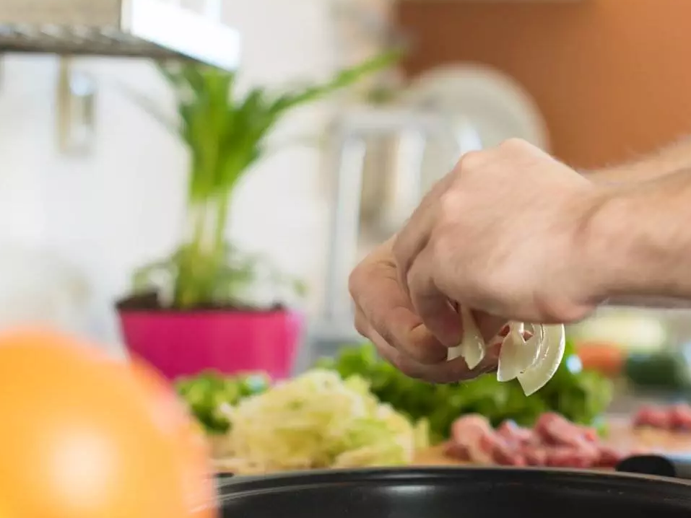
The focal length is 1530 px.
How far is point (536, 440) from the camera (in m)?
1.20
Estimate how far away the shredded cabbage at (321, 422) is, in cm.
119.8
